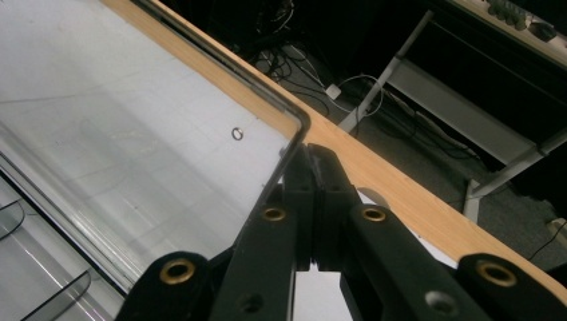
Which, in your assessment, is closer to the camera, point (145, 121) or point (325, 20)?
point (145, 121)

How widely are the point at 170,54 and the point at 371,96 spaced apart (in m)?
1.32

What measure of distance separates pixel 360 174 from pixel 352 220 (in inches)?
10.77

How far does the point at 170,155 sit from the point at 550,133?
1.54 metres

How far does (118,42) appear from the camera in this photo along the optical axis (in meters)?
0.31

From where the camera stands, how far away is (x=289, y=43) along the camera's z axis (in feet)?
6.15

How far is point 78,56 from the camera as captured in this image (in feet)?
0.92

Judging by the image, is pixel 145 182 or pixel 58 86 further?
pixel 58 86

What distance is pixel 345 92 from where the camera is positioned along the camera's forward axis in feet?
5.53

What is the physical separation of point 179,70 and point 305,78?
145.7 cm

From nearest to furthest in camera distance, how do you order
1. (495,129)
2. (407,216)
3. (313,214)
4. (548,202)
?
(313,214)
(407,216)
(495,129)
(548,202)

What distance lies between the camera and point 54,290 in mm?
160

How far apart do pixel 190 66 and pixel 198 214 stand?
0.657ft

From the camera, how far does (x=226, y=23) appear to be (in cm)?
141.7

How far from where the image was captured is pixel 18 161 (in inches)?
7.89

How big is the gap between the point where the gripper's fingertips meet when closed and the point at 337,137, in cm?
26.3

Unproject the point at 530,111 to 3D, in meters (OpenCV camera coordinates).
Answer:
(1.034, -0.208, 1.201)

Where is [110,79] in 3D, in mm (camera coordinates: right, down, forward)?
(-165, -78, 276)

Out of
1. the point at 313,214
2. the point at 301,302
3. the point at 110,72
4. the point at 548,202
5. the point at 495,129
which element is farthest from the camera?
the point at 548,202

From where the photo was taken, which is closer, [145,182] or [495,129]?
[145,182]

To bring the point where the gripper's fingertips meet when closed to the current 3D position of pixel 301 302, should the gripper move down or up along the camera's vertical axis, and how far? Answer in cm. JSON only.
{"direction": "down", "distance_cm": 9.1}

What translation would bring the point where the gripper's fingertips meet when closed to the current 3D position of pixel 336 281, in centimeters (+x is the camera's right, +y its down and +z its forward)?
(3.2, 8.3, 10.9)

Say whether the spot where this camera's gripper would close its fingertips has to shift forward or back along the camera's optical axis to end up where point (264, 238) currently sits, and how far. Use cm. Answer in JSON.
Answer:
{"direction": "back", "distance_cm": 4.7}

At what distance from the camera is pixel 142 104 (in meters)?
0.27

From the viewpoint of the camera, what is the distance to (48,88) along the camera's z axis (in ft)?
0.81

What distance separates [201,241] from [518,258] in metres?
0.36

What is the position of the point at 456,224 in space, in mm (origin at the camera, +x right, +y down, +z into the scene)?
(203, 73, 336)
